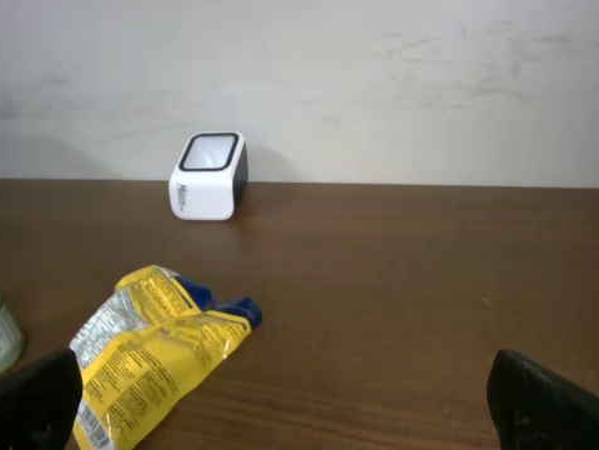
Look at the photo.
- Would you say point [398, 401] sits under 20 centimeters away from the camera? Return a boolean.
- False
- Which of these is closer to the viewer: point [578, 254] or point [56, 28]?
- Point [578, 254]
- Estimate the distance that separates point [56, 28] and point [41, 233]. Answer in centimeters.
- 32.0 centimeters
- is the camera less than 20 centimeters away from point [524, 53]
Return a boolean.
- False
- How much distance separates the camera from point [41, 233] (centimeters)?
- 54.8 centimeters
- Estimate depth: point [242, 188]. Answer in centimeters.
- 59.6 centimeters
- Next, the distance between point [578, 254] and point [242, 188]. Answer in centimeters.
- 41.7 centimeters
